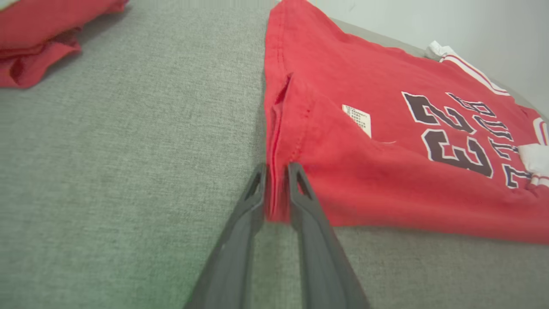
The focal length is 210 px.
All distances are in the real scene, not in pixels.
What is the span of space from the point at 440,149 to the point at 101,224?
0.805ft

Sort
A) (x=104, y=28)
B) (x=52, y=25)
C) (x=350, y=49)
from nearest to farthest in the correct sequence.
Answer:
1. (x=52, y=25)
2. (x=104, y=28)
3. (x=350, y=49)

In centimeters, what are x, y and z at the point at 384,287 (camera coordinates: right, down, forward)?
(6.3, 7.1, 11.7)

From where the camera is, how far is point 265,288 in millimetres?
98

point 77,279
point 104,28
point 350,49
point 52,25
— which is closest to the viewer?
point 77,279

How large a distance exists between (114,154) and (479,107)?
0.377 m

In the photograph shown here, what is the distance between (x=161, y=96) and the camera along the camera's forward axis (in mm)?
136

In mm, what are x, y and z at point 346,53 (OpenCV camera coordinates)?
(80, -123, 228)

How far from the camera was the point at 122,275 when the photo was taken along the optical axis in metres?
0.087

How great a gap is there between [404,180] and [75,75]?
0.229 meters

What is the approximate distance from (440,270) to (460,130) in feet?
0.495

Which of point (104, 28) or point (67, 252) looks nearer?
point (67, 252)

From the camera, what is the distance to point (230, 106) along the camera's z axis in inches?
5.73

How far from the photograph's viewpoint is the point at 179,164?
0.117m

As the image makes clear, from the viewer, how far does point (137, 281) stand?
8.8 centimetres

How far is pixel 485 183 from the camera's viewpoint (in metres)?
0.158

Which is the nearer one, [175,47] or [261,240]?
[261,240]

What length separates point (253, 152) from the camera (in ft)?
0.433

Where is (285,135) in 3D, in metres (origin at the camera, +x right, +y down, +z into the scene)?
(0.006, -0.016, 0.115)

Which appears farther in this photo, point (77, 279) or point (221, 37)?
point (221, 37)

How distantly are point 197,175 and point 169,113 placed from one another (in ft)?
0.154

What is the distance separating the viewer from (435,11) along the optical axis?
50.7 centimetres

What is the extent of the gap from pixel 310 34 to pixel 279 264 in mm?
219
